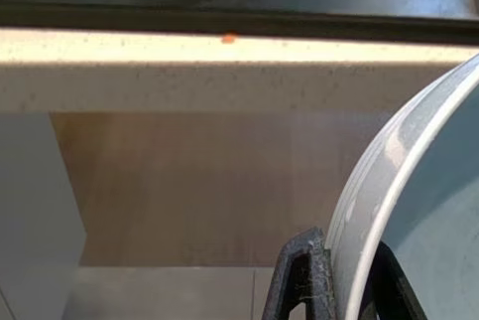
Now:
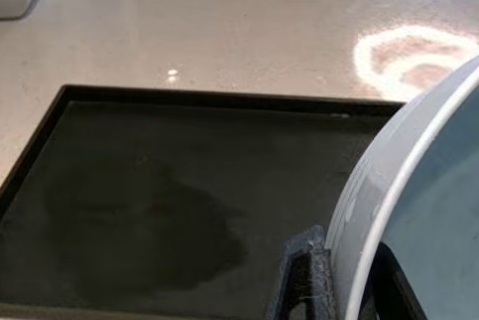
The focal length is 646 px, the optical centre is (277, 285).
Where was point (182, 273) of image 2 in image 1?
out of view
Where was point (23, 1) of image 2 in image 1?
out of view
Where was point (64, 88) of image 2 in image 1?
out of view
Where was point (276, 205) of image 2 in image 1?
out of view
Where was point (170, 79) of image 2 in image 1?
out of view
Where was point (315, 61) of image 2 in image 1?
out of view
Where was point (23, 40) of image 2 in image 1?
out of view
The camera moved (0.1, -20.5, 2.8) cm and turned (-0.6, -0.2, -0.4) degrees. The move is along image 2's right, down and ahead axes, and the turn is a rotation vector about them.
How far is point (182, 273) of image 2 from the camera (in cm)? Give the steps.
In image 1: out of view, so can't triangulate
Depth by eye: about 43.3 cm
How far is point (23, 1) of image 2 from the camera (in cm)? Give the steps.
In image 1: out of view, so can't triangulate
Depth by eye: about 67.5 cm
